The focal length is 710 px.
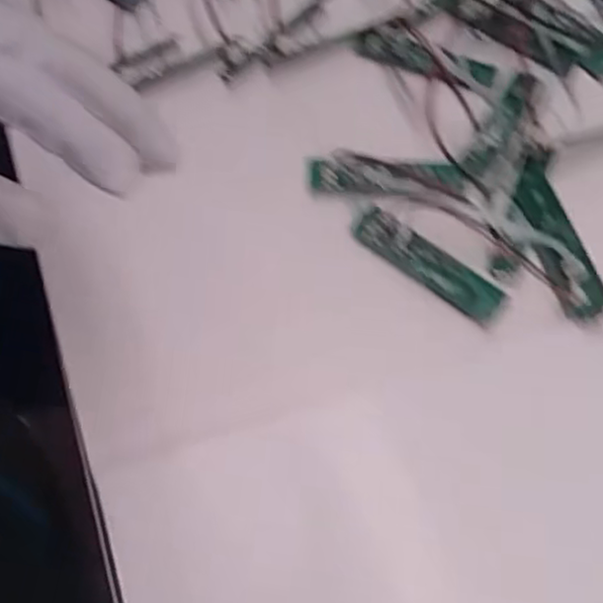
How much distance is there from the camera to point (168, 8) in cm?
42.4

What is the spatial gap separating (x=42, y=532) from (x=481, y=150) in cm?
39.9

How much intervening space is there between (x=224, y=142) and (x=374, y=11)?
0.420ft

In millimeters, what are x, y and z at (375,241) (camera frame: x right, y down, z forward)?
(37, -30, 362)

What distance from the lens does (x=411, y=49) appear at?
40.7 centimetres

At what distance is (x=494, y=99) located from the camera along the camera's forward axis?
40.1 centimetres

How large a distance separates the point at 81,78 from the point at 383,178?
0.180 m

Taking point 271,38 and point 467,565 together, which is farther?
point 271,38

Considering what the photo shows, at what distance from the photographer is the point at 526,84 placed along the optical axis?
417 millimetres

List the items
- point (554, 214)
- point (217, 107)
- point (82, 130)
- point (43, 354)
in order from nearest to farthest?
1. point (82, 130)
2. point (554, 214)
3. point (217, 107)
4. point (43, 354)

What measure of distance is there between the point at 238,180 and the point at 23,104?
0.169 m

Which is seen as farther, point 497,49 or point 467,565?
point 497,49

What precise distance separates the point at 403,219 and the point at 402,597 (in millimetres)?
191

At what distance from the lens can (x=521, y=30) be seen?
0.410 m

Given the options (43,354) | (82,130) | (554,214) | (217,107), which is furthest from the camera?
(43,354)

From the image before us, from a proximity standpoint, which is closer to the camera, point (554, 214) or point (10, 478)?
point (554, 214)

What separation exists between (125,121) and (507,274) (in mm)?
205

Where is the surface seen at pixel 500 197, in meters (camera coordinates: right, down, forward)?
(0.104, -0.055, 0.377)

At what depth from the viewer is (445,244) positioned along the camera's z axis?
1.195ft

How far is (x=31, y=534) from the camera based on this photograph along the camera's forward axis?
1.683 feet

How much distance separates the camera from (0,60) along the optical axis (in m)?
0.218

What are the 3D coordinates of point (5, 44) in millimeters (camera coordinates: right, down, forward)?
(-94, -81, 219)

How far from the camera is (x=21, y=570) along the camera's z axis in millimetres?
517
